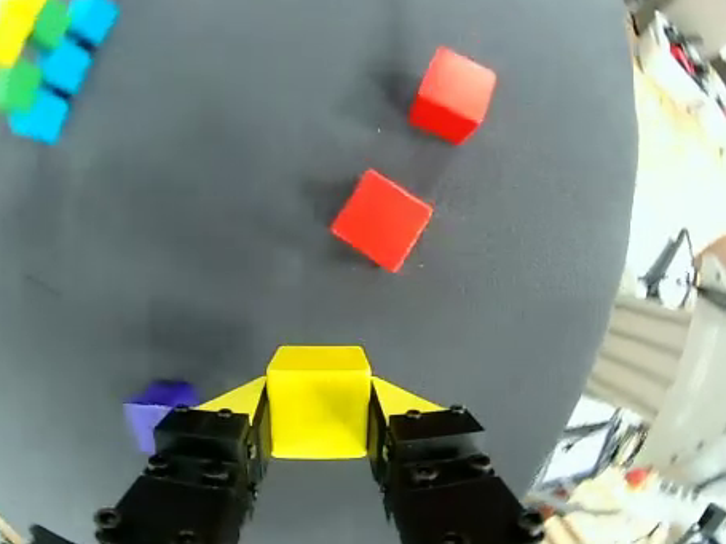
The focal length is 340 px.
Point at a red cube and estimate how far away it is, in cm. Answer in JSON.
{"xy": [382, 222], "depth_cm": 12.6}
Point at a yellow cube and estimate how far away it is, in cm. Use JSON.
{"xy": [318, 383], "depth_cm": 9.5}
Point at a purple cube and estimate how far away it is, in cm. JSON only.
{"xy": [147, 407], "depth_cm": 13.9}
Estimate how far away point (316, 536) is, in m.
0.165
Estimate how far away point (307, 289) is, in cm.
16.0
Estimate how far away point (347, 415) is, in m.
0.094
